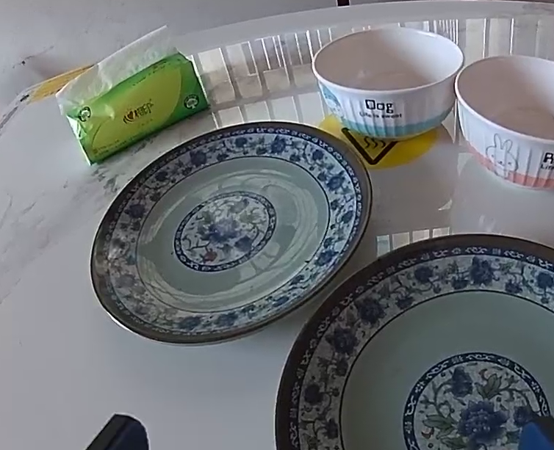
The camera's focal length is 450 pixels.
<question>Along the viewing direction, how far away is the smaller blue-patterned plate located at (230,231)? Answer in cm. Round it.</question>
<answer>I'd say 31 centimeters.</answer>
<question>Report the depth value at the green tissue pack located at (133,104). Answer in cm. Round it.</question>
<answer>41 centimeters or so.</answer>
<question>How much extra depth does the yellow coaster located at (386,144) have over point (389,317)? Answer in cm. Round it.</question>
<answer>Estimated 12 centimeters.</answer>
<question>Which of point (349,192) and the large blue-patterned plate located at (475,422) is at the greater distance from the camera?</question>
<answer>I think point (349,192).</answer>
<question>Please compare point (295,393) and point (114,64) and say which is nearer to the camera.</question>
<answer>Point (295,393) is closer to the camera.</answer>
<question>For this image, is point (317,331) less than 11 centimeters away from the camera? (Y/N)</question>
<answer>N</answer>
<question>How far from the camera would you say point (234,233) is? Answer in cm. Round it.</question>
<answer>I'd say 31 centimeters.</answer>
<question>Give me the range from the camera to point (389,146). Answer in cm. Round it.</question>
<answer>About 34 centimeters.</answer>
